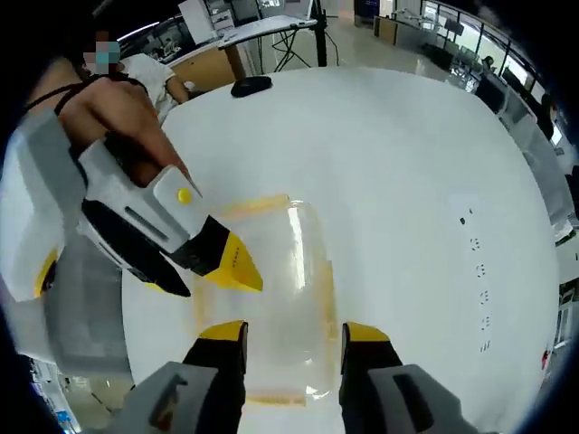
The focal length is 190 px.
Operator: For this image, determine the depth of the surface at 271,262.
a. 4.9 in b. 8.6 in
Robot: b.
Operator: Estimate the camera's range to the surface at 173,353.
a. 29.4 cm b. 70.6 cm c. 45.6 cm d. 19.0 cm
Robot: d.
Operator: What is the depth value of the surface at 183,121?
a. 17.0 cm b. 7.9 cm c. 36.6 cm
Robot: c.
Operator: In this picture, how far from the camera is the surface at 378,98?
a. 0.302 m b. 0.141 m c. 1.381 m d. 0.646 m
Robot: a.
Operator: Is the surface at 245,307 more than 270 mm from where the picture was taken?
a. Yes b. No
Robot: b.
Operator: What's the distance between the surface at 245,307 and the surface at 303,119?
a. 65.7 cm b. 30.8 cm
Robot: b.
